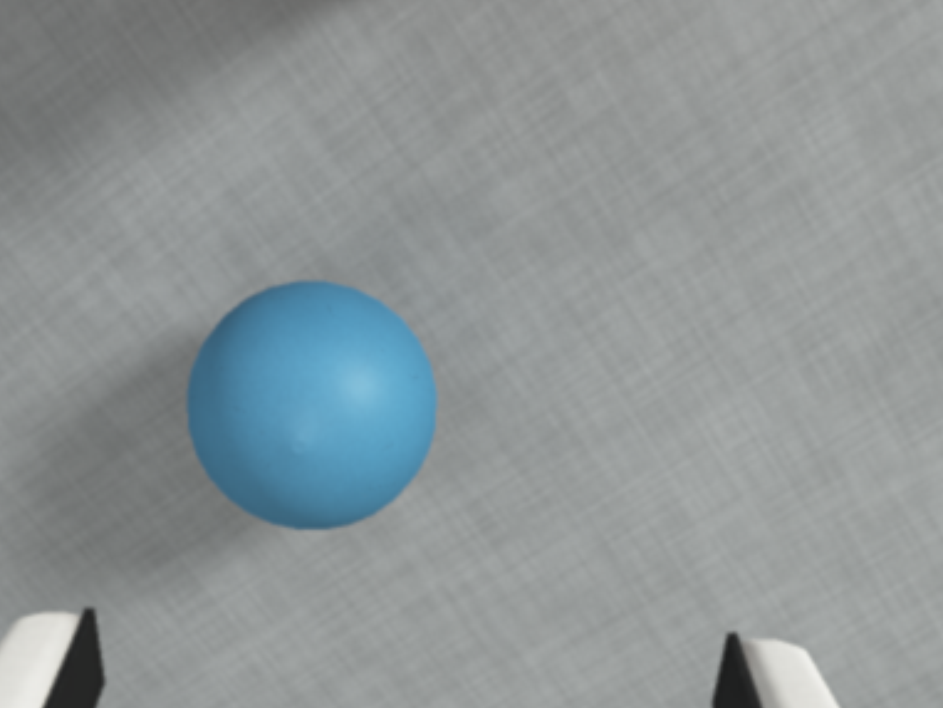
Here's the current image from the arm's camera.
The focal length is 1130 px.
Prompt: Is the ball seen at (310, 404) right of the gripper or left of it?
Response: Left, as far as I can tell.

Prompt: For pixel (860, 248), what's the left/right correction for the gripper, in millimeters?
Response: 74 millimeters to the right, more or less.

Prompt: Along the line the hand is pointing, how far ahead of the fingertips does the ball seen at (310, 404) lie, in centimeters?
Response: It's 6.1 centimeters.

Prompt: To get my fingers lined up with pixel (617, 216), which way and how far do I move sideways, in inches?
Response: Best guess: 1.3 inches to the right.

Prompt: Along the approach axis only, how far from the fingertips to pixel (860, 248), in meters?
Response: Around 0.102 meters forward.

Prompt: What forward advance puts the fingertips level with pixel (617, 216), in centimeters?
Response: Pixel (617, 216) is 10.3 centimeters ahead.

